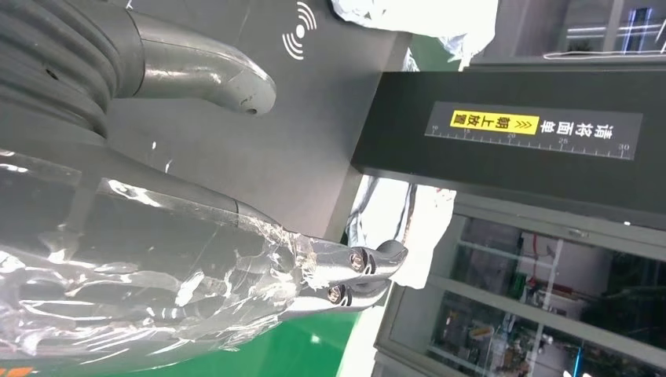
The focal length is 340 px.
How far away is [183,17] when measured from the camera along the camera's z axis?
0.245m

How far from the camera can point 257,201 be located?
0.345 metres
